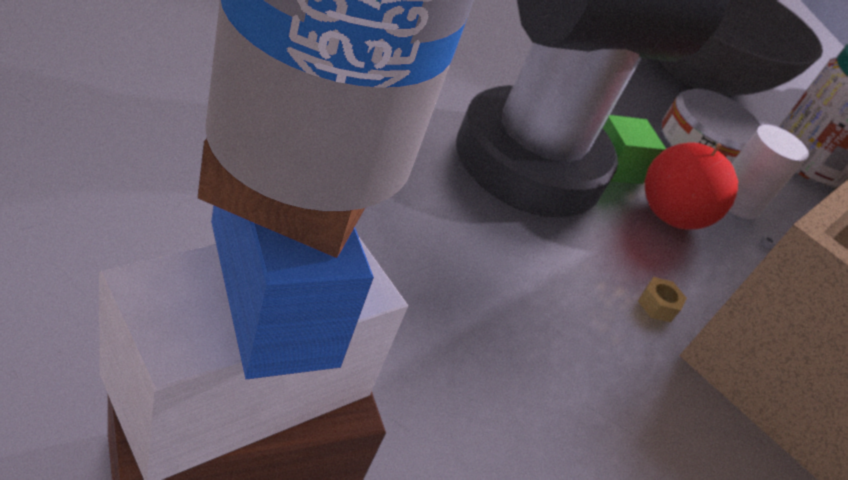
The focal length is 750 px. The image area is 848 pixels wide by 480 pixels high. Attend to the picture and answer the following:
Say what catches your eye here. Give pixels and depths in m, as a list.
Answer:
- cylinder (765,169): 0.587 m
- nut (662,299): 0.494 m

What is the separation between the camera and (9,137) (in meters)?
0.446

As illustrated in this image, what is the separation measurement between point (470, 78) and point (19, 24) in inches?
13.60

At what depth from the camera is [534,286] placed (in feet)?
1.600

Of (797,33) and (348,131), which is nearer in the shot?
(348,131)

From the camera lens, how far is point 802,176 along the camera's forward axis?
0.697 meters

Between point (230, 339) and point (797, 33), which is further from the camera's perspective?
point (797, 33)

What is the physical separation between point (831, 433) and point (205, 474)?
345 mm

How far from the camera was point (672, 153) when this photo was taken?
0.555m

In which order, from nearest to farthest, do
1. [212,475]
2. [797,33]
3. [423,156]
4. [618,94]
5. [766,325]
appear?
[212,475], [766,325], [618,94], [423,156], [797,33]

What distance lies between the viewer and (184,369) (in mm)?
234

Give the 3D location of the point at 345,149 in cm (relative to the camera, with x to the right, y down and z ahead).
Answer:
(-1.9, -2.2, 18.4)

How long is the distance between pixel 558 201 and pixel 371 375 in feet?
0.863

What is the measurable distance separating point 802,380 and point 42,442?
0.395 m

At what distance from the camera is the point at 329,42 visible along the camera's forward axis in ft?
0.534

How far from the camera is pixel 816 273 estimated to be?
402 millimetres

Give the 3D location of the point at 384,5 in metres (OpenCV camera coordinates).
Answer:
(-0.008, -0.049, 0.157)

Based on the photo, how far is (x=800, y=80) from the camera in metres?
0.858
